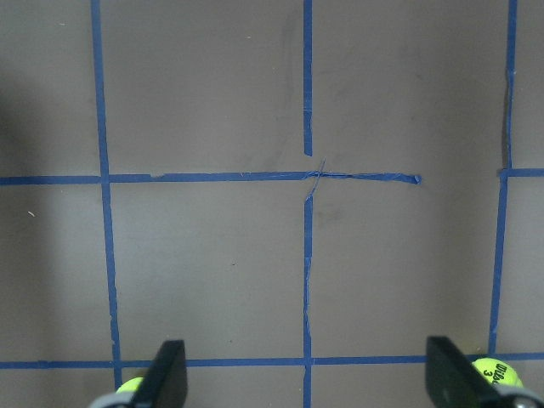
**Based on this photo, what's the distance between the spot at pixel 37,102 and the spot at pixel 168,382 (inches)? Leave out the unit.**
17.7

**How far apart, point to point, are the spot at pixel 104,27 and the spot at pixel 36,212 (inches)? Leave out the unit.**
9.2

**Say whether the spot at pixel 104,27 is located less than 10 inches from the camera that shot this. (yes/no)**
No.

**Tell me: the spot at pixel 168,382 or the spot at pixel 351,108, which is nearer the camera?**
spot at pixel 168,382

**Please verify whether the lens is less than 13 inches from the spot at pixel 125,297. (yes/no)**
No.

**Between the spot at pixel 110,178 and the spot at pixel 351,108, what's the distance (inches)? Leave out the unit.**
11.8

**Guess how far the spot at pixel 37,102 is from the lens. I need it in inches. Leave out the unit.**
18.1

